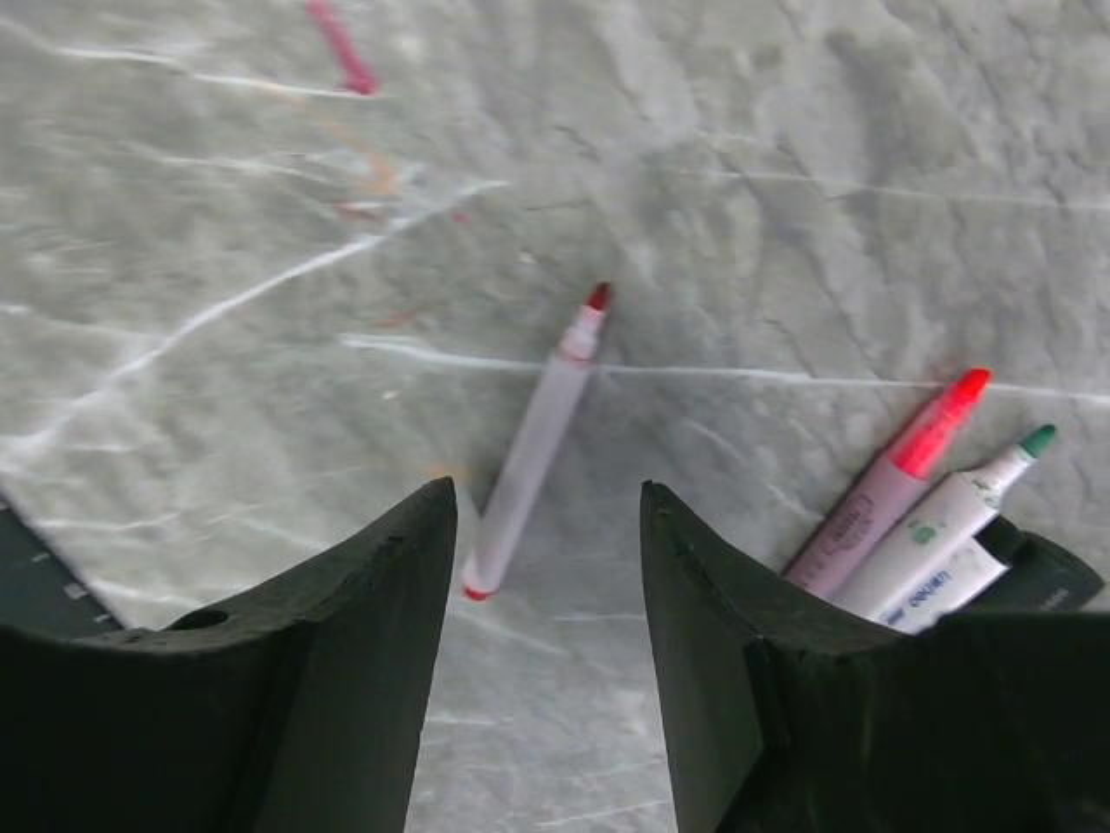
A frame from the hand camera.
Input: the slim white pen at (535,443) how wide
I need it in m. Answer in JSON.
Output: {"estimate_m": 0.010}
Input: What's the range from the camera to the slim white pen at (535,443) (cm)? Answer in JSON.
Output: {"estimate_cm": 15.7}
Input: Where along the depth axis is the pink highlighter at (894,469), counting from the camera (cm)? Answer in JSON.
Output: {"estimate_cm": 15.0}
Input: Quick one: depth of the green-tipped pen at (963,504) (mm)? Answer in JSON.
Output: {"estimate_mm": 153}
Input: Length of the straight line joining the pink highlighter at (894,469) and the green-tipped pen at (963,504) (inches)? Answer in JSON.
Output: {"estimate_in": 0.8}
